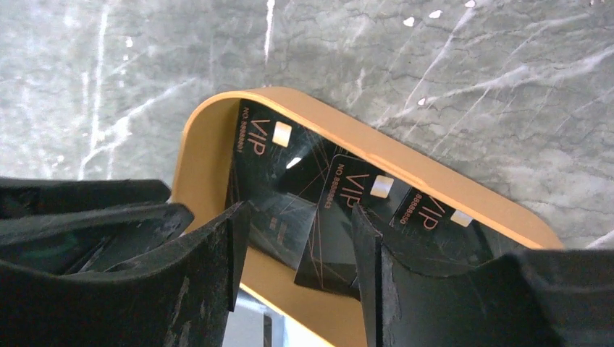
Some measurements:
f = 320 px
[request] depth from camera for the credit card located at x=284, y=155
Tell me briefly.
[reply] The camera is 15.4 cm from the credit card located at x=284, y=155.
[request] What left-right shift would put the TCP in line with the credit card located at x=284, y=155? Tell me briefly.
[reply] Roughly 0.8 cm left.
